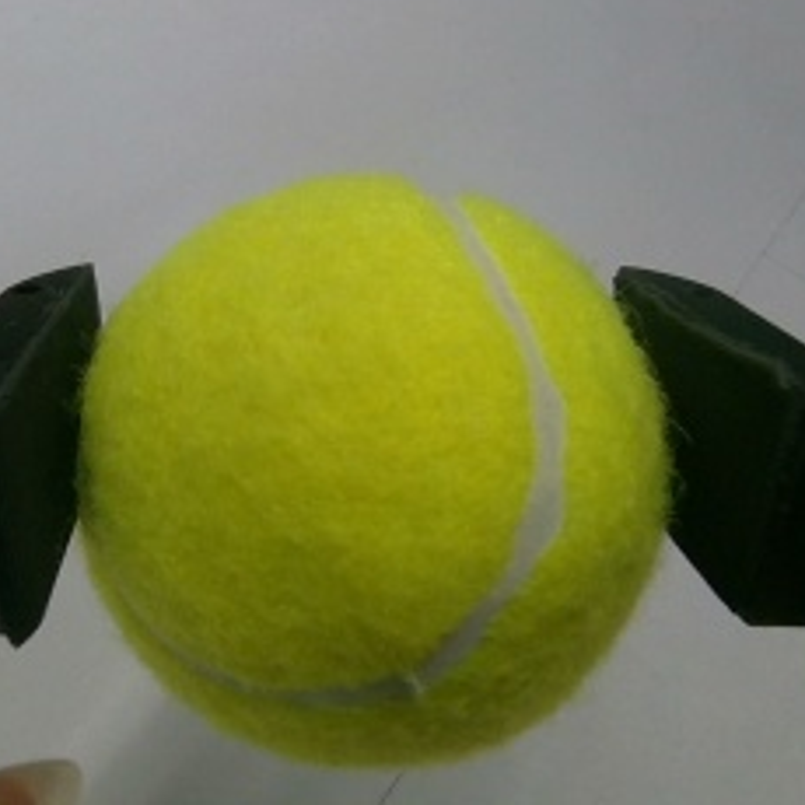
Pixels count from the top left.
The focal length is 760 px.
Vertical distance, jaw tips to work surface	0.089 m
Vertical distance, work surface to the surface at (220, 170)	0.000 m
